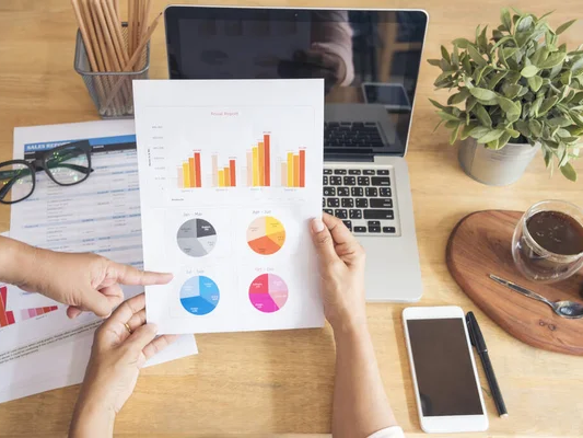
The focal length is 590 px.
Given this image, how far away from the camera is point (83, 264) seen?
0.79 meters

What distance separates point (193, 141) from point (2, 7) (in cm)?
66

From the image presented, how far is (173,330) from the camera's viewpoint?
0.83 m

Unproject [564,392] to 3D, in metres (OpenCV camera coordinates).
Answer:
(0.38, 0.24, 0.83)

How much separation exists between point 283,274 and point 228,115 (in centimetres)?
23

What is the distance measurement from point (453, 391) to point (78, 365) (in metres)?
0.52

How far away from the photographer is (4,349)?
0.83 m

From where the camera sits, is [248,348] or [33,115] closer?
[248,348]

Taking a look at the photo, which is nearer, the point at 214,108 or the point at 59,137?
the point at 214,108

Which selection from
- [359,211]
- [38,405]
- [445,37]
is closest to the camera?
[38,405]

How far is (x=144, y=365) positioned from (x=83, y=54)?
0.53 metres

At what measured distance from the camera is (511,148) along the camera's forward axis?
0.92 meters

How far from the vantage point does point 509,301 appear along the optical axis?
34.5 inches

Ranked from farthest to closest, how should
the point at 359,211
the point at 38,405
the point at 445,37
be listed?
the point at 445,37
the point at 359,211
the point at 38,405

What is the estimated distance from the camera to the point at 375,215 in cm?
95

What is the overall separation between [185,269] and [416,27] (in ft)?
1.57

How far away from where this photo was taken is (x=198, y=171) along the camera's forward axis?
81cm

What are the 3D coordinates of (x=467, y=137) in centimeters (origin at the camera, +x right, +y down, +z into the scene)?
(27, -13, 93)

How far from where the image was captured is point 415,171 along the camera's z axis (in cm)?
103

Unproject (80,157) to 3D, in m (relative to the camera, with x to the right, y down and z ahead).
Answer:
(-0.36, -0.11, 1.00)

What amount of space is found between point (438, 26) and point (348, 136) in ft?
1.20

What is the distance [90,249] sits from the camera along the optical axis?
92 cm

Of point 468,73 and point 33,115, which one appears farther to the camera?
point 33,115
